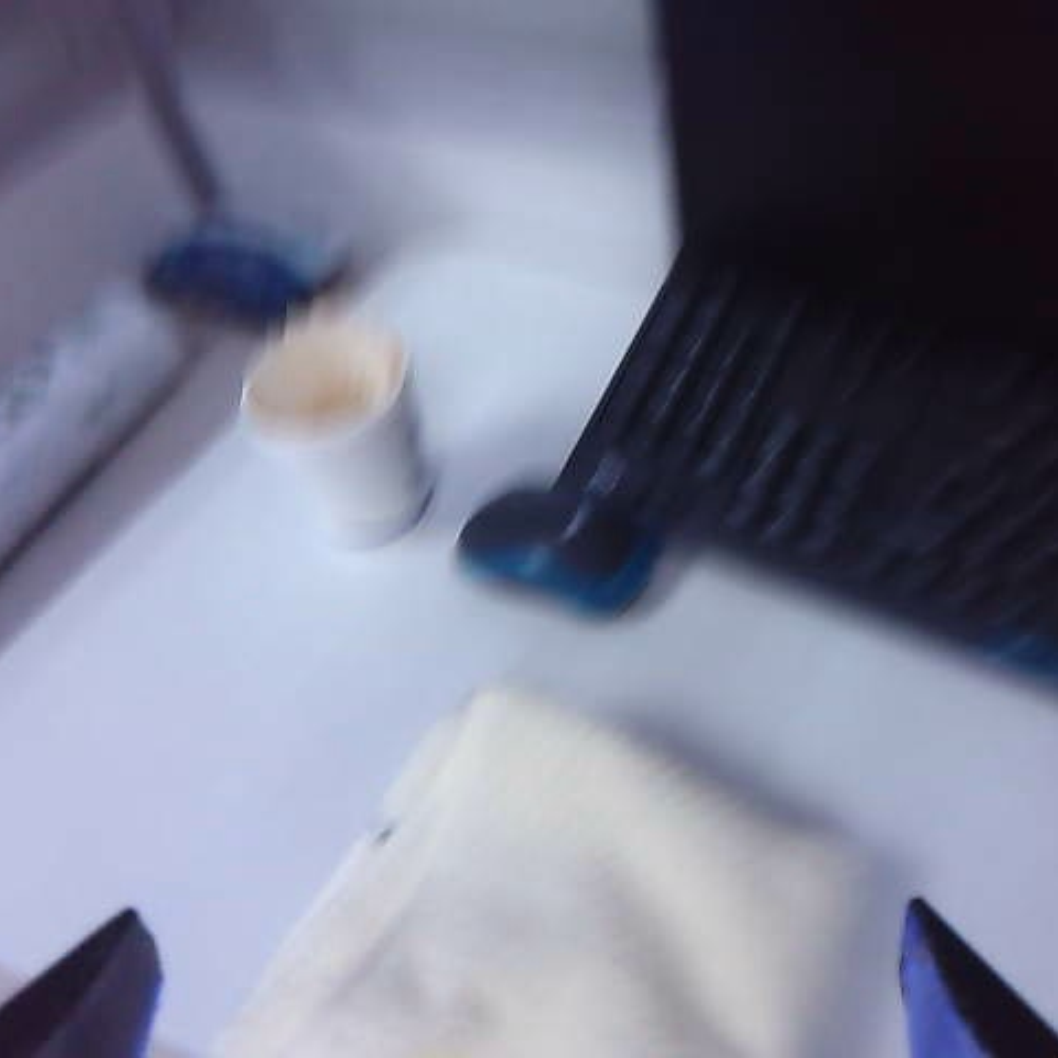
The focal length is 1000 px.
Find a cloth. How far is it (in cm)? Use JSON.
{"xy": [560, 898], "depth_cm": 33.1}
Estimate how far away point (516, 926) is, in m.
0.326
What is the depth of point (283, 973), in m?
0.362
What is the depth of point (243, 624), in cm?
48.5
